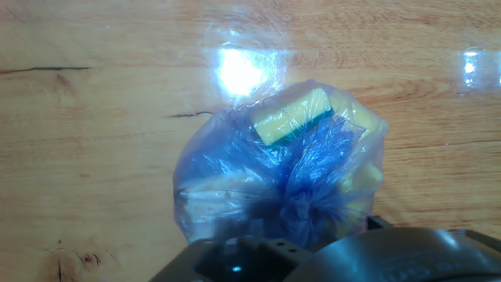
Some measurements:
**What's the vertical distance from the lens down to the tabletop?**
~42.5 centimeters.

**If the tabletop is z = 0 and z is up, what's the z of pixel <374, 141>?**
~7.4 centimeters.

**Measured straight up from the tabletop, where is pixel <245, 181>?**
~10.3 centimeters.

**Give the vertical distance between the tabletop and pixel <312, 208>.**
~11.5 centimeters.

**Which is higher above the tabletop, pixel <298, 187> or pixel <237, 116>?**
Pixel <298, 187>.

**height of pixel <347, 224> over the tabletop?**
~8.8 centimeters.

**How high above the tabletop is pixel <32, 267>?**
~0.0 centimeters.

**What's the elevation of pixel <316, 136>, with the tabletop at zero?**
~11.0 centimeters.

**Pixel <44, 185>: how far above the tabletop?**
~0.0 centimeters.

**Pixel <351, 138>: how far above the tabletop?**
~10.3 centimeters.

